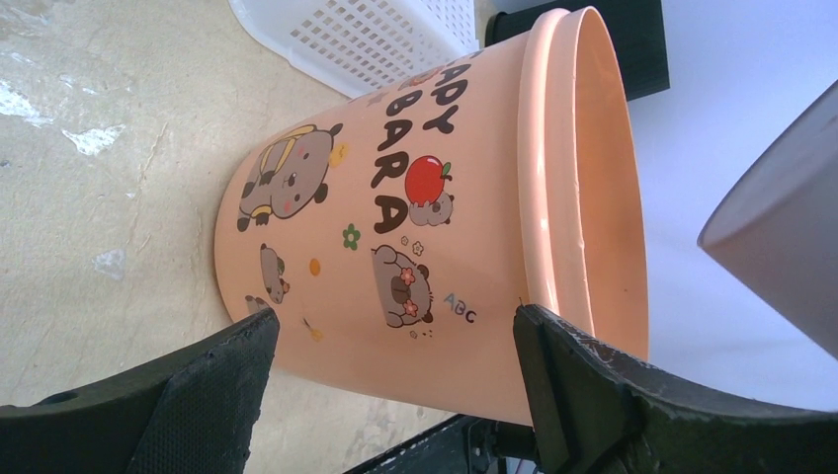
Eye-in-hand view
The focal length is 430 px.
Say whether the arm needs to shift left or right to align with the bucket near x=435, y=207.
right
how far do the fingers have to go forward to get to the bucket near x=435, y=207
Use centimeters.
4.1
